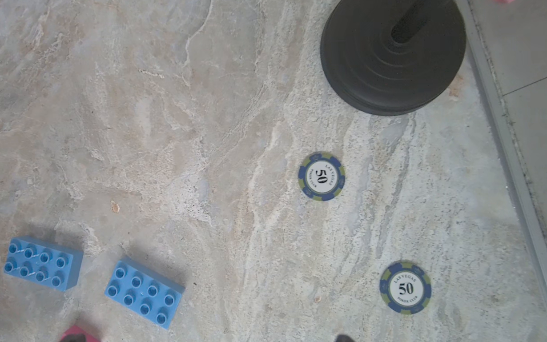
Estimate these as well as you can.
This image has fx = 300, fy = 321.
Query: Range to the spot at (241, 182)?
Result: Maybe 27.9 centimetres.
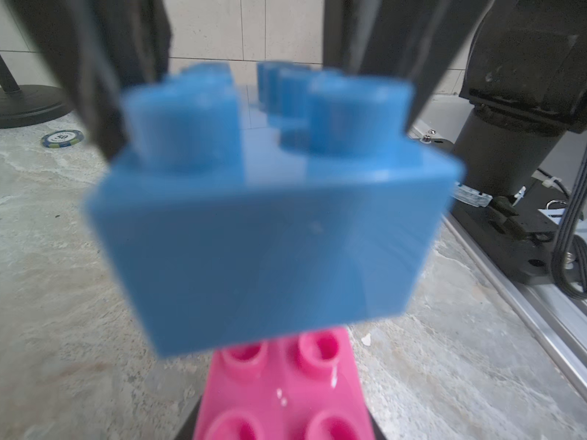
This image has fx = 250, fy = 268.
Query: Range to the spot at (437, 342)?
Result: Maybe 13.4 centimetres.
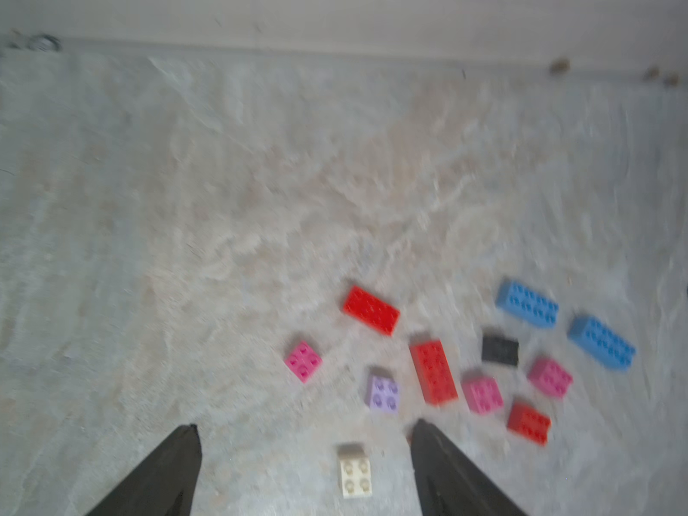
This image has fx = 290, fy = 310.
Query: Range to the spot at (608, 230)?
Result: Maybe 45.9 centimetres.
